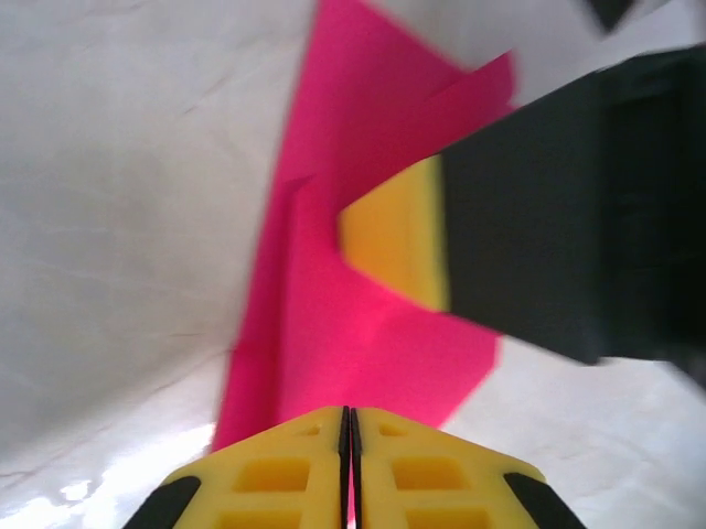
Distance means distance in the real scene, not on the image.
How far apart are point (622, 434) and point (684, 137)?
0.208 m

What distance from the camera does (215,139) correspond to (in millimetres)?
108

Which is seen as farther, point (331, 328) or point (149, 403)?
point (331, 328)

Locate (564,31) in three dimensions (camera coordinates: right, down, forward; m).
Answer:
(0.085, -0.091, 0.167)

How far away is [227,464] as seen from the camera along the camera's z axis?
6.7 cm

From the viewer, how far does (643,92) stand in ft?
0.276

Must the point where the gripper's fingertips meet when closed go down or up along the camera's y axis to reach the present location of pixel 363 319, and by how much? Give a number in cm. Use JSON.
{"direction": "up", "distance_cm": 1.8}

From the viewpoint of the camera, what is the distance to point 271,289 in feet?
0.396

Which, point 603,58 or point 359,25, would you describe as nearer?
point 359,25

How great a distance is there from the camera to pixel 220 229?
0.112 metres

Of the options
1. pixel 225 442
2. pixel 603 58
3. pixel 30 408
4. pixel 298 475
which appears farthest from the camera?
pixel 603 58

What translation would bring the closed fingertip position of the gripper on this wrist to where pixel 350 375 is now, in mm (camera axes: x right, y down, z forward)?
(0, 0, 45)

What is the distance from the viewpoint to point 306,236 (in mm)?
123

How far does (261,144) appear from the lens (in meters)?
0.114

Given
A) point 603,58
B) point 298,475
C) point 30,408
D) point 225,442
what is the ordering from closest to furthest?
point 298,475 → point 30,408 → point 225,442 → point 603,58

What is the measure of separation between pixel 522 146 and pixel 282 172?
6.1 cm

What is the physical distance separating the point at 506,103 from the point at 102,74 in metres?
0.129

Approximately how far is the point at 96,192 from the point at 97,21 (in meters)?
0.037

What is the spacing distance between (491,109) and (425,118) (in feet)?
0.100

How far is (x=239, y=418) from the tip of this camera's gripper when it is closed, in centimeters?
4.3

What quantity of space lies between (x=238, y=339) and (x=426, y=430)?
61mm

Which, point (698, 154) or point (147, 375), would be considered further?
point (147, 375)

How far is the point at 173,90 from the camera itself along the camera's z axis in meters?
0.102

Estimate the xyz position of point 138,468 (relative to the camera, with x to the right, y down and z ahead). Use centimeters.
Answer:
(-5.3, 5.2, 10.9)

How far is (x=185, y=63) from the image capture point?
10.2cm

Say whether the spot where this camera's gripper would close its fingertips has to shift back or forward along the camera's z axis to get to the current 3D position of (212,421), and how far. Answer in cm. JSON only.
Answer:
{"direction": "forward", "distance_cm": 2.5}

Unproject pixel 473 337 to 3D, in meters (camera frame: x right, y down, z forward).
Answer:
(0.048, 0.027, 0.164)
